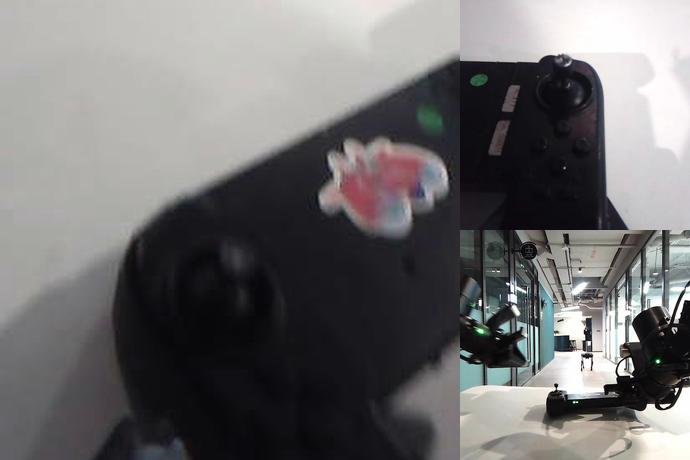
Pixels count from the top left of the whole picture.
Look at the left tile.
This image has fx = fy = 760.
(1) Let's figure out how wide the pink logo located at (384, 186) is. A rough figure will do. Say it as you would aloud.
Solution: four centimetres
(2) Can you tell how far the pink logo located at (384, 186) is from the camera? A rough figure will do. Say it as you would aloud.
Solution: twenty-five centimetres
